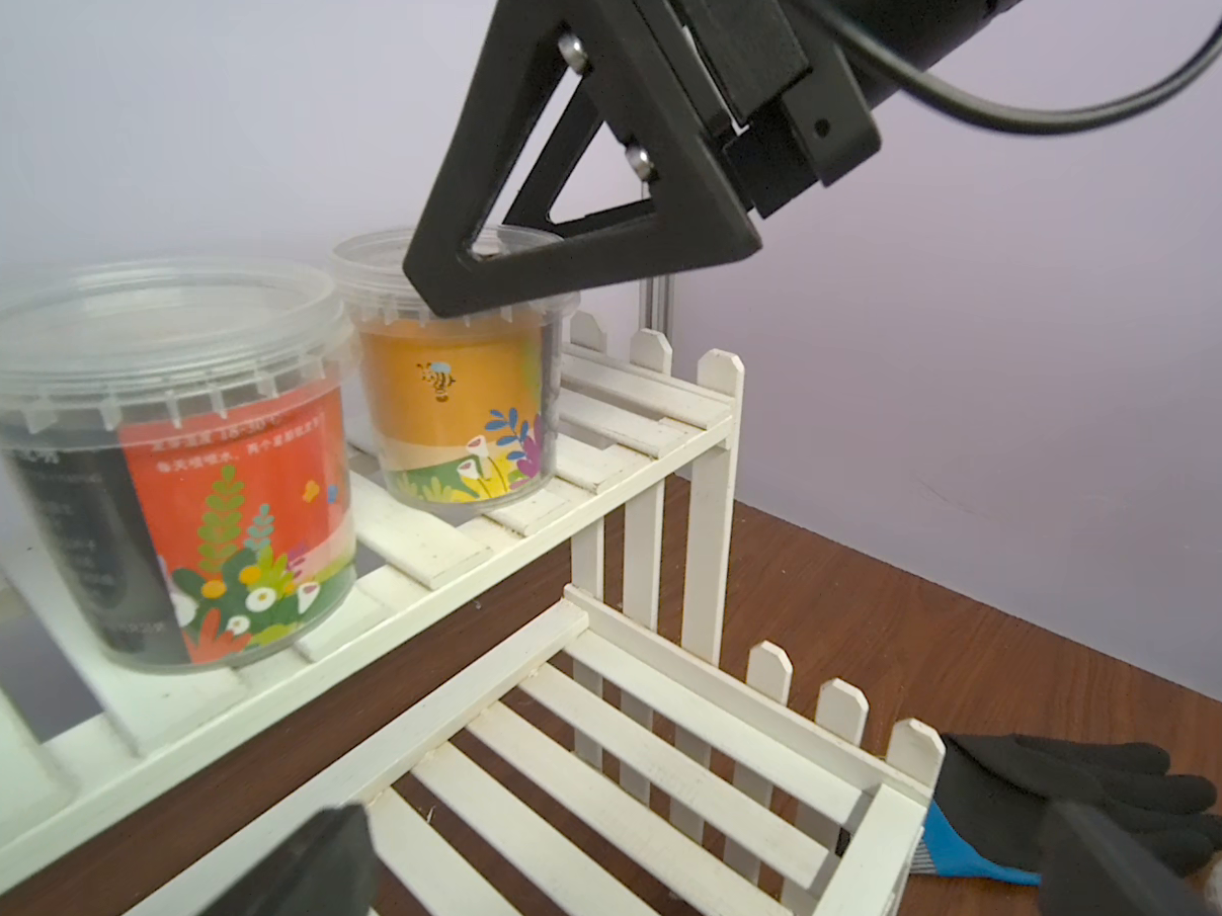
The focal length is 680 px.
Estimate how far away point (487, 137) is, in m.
0.143
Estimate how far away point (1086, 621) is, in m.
0.628
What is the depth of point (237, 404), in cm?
12.3
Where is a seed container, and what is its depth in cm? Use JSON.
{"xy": [462, 407], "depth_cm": 17.9}
